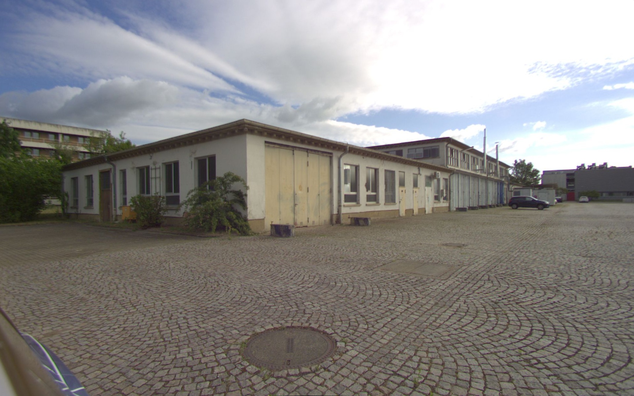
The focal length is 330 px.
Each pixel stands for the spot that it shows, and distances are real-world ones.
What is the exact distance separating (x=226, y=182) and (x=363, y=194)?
977 centimetres

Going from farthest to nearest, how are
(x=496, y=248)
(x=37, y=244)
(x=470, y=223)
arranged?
(x=470, y=223)
(x=37, y=244)
(x=496, y=248)

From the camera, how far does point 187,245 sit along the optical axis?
1019 cm

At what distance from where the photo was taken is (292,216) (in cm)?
1495

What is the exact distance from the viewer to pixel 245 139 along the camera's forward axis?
41.8 ft

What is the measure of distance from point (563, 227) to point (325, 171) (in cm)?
1211

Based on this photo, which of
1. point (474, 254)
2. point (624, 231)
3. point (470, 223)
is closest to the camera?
point (474, 254)

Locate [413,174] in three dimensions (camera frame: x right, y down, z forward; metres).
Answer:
(7.99, -1.72, 25.88)

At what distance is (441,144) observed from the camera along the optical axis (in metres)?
33.6

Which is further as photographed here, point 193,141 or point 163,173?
point 163,173

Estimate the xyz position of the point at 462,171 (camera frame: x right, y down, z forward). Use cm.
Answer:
(1664, -270, 3657)

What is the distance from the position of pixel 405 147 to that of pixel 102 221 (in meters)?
28.8

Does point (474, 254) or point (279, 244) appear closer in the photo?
point (474, 254)

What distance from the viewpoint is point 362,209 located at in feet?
64.3

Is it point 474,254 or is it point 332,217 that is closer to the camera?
point 474,254

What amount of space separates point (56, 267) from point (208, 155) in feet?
25.5

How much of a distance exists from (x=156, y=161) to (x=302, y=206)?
8138 millimetres

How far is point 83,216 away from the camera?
24204 millimetres

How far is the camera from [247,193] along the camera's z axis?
12.7 metres

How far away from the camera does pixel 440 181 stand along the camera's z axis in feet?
102

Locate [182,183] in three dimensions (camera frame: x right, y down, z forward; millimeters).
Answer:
(-6141, -592, 15632)

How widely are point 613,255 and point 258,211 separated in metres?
10.7

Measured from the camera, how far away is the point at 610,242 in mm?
10327
